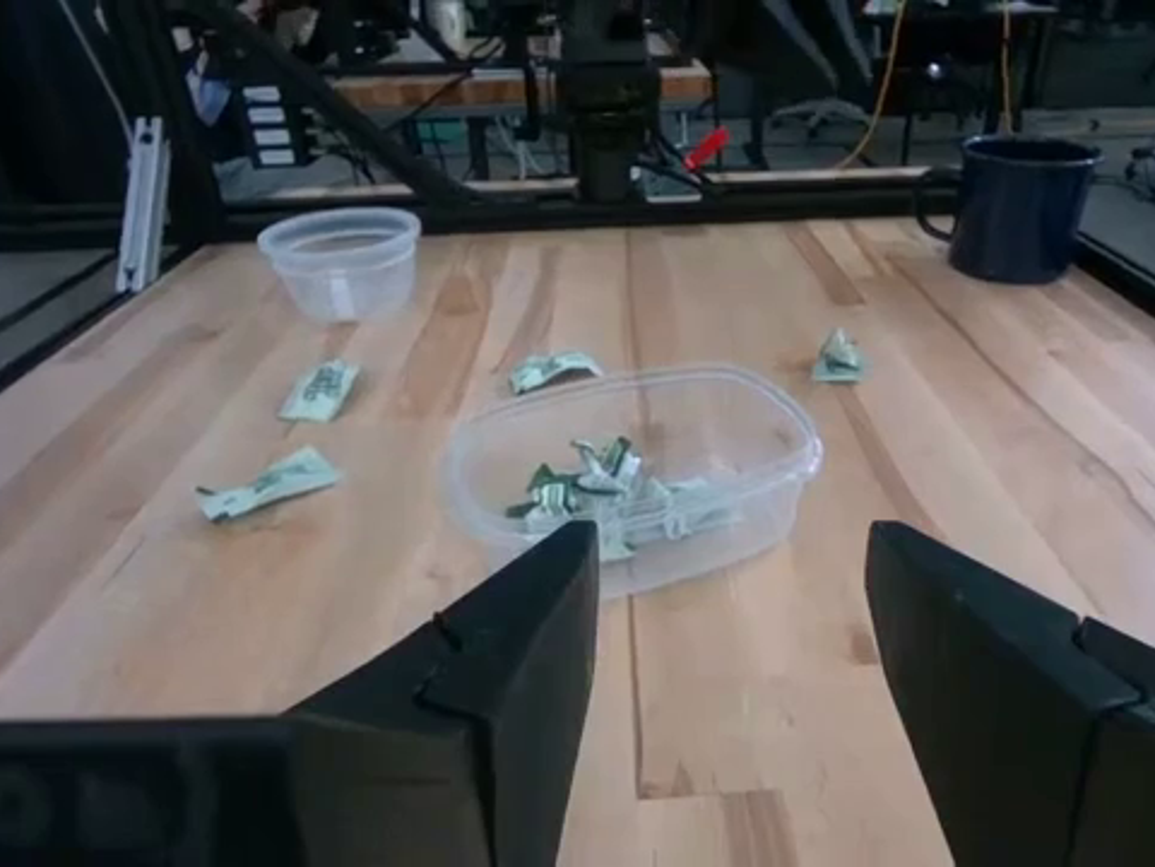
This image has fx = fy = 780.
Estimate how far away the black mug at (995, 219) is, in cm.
59.2
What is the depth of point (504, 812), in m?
0.064
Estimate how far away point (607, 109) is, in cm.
66.4
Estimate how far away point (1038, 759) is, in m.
0.067
